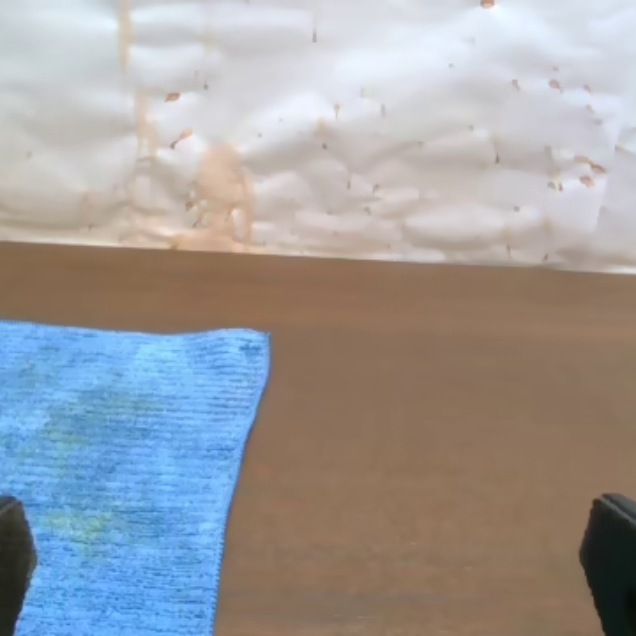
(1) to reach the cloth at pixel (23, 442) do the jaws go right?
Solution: No
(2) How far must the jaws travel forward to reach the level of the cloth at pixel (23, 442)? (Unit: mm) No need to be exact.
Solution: Roughly 197 mm
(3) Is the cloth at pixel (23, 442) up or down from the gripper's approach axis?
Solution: Down
